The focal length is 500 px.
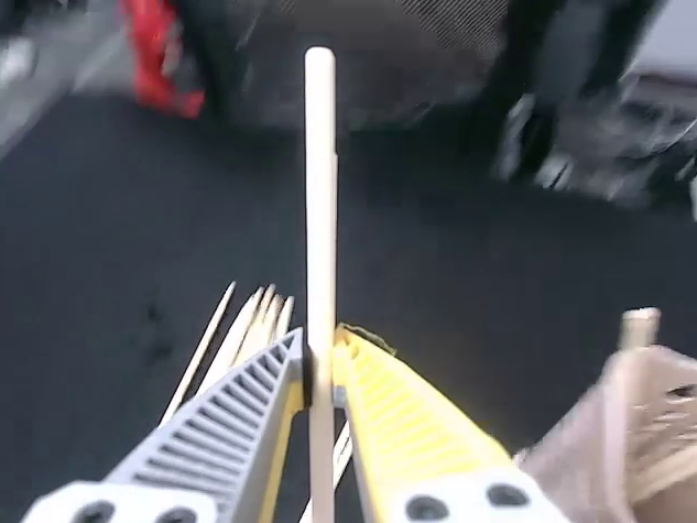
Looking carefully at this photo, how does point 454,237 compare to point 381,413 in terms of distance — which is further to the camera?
point 454,237

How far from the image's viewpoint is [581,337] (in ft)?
1.24

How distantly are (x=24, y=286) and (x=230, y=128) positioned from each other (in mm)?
224

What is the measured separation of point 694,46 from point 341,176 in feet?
4.52

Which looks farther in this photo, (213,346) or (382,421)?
(213,346)

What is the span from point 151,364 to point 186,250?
0.322 ft

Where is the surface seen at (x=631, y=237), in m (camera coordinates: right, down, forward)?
(0.237, -0.020, 0.427)

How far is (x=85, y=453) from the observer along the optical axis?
32.2 centimetres

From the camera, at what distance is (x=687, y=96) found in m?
1.40

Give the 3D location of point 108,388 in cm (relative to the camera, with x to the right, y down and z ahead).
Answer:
(-16.6, 8.7, 34.5)

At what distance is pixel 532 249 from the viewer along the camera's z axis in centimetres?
41.8

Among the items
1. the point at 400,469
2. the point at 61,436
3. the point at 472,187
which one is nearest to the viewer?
the point at 400,469

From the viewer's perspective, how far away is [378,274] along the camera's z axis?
0.40 m

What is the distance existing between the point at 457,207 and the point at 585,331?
14.1cm

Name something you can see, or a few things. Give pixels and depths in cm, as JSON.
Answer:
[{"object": "single chopstick", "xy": [319, 163], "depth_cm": 12.1}]

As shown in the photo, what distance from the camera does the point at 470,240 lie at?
0.42m

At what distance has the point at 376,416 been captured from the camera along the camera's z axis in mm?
98

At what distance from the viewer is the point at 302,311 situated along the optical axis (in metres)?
0.38
